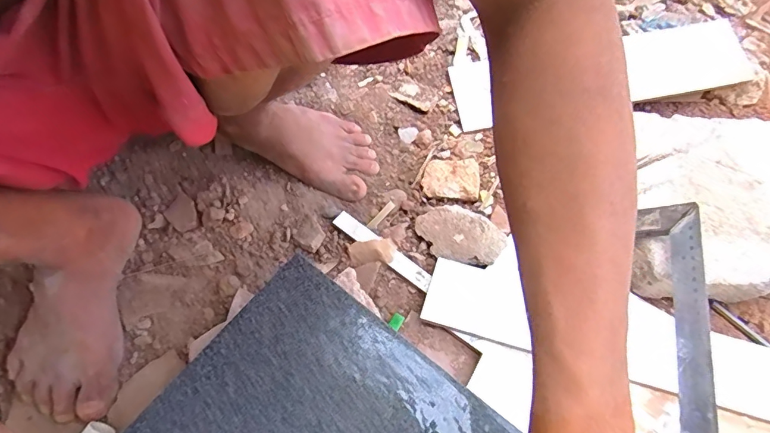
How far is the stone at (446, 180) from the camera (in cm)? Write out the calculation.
Opposite edges: (420, 182), (480, 182)
Physical span: about 7.1 cm
Span in the image = 480 - 420 = 60 px
Focal length: about 450 px
Distance from the camera = focal length * physical span / span in the image = 450 * 7.1 / 60 = 53.2 cm
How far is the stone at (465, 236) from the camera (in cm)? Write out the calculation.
Opposite edges: (414, 224), (505, 244)
Physical span: about 10.2 cm
Span in the image = sqrt((505 - 414)^2 + (244 - 224)^2) = 93 px
Distance from the camera = focal length * physical span / span in the image = 450 * 10.2 / 93 = 49.4 cm
